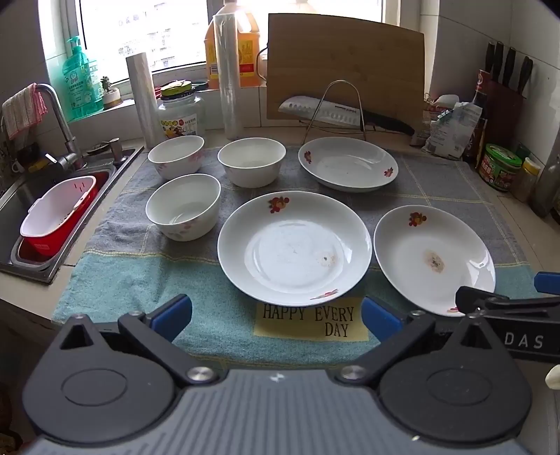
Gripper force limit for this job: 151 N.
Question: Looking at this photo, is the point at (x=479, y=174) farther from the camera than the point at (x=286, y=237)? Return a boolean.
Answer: true

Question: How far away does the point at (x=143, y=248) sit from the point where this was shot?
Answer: 33.4 centimeters

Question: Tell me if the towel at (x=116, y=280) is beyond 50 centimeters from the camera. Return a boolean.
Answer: false

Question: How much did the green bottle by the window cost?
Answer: Can't tell from the photo.

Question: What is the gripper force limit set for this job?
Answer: 151 N

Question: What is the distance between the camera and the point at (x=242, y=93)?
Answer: 55.5 centimeters

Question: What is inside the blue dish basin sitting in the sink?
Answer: The basin in the sink is red and white, not blue.

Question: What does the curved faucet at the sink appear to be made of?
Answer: Metal

